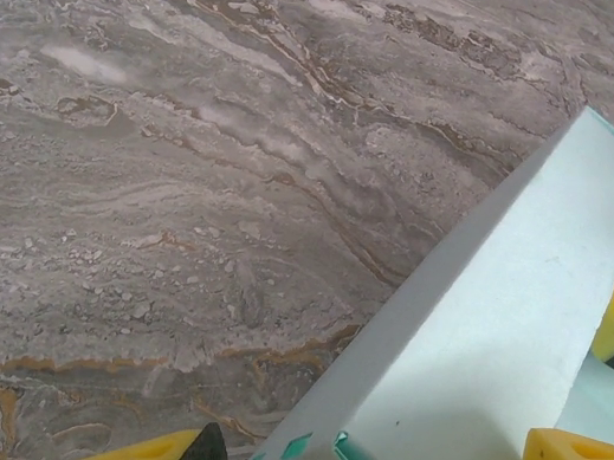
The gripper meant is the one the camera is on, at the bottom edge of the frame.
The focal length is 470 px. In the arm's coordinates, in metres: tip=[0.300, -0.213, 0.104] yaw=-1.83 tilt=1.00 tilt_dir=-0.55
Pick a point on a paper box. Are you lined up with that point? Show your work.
Paper box: pixel (486, 339)
Going straight down, the gripper lands at: (369, 455)
Error right in the image ≈ 0.023 m
Error up in the image ≈ 0.025 m
Image right, in the arm's axes = (cos(yaw), sin(yaw)) = (cos(-1.83), sin(-1.83)) = (-0.256, -0.967)
Image up, in the arm's axes = (-sin(yaw), cos(yaw)) = (0.967, -0.256)
Move = error right · image right + error up · image up = 0.023 · (-0.256, -0.967) + 0.025 · (0.967, -0.256) = (0.018, -0.029) m
Target = tip + move = (0.300, -0.213) + (0.018, -0.029) = (0.318, -0.242) m
Length of the move = √(0.018² + (-0.029)²) = 0.034 m
Lined up (within 0.02 m)? 0.034 ≥ 0.02, so no
